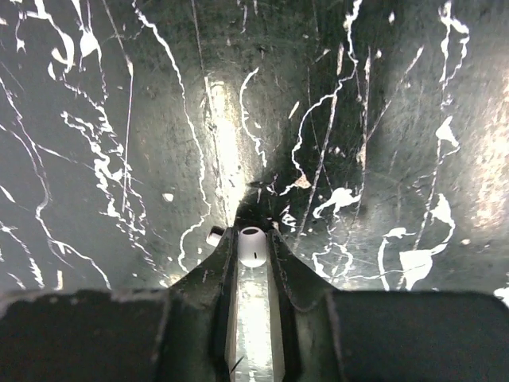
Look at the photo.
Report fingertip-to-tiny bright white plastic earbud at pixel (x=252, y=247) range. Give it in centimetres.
0.6 cm

